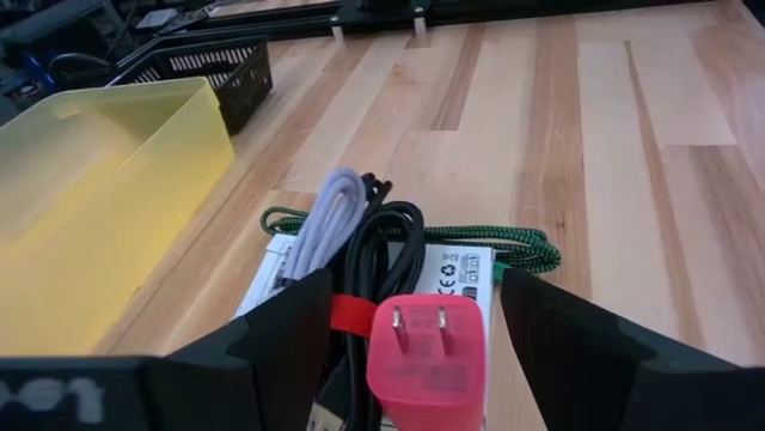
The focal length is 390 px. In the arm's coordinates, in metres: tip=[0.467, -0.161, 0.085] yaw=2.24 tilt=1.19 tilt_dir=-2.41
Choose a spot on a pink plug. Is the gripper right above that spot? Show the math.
Pink plug: pixel (426, 351)
Spot straight below the gripper: (425, 316)
Gap right in the image ≈ 0.000 m
Gap up in the image ≈ -0.011 m
Image right, in the arm's axes = (cos(yaw), sin(yaw)) = (cos(2.24), sin(2.24)) = (-0.620, 0.784)
Image up, in the arm's axes = (-sin(yaw), cos(yaw)) = (-0.784, -0.620)
Move = gap right · image right + gap up · image up = 0.000 · (-0.620, 0.784) + (-0.011) · (-0.784, -0.620) = (0.009, 0.007) m
New position = tip + move = (0.467, -0.161) + (0.009, 0.007) = (0.476, -0.154) m
Distance to move = √(0.009² + 0.007²) = 0.011 m
Lined up (within 0.02 m)? 0.011 < 0.02, so yes
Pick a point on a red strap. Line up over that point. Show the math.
Red strap: pixel (350, 314)
Spot straight below the gripper: (425, 316)
Gap right in the image ≈ -0.027 m
Gap up in the image ≈ 0.011 m
Image right, in the arm's axes = (cos(yaw), sin(yaw)) = (cos(2.24), sin(2.24)) = (-0.620, 0.784)
Image up, in the arm's axes = (-sin(yaw), cos(yaw)) = (-0.784, -0.620)
Move = gap right · image right + gap up · image up = -0.027 · (-0.620, 0.784) + 0.011 · (-0.784, -0.620) = (0.008, -0.028) m
New position = tip + move = (0.467, -0.161) + (0.008, -0.028) = (0.475, -0.189) m
Distance to move = √(0.008² + (-0.028)²) = 0.029 m
Already lined up (within 0.02 m)? 0.029 ≥ 0.02, so no
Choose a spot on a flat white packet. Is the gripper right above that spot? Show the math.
Flat white packet: pixel (458, 269)
Spot straight below the gripper: (425, 316)
Gap right in the image ≈ 0.016 m
Gap up in the image ≈ 0.047 m
Image right, in the arm's axes = (cos(yaw), sin(yaw)) = (cos(2.24), sin(2.24)) = (-0.620, 0.784)
Image up, in the arm's axes = (-sin(yaw), cos(yaw)) = (-0.784, -0.620)
Move = gap right · image right + gap up · image up = 0.016 · (-0.620, 0.784) + 0.047 · (-0.784, -0.620) = (-0.047, -0.017) m
New position = tip + move = (0.467, -0.161) + (-0.047, -0.017) = (0.420, -0.178) m
Distance to move = √((-0.047)² + (-0.017)²) = 0.050 m
Lined up (within 0.02 m)? 0.050 ≥ 0.02, so no
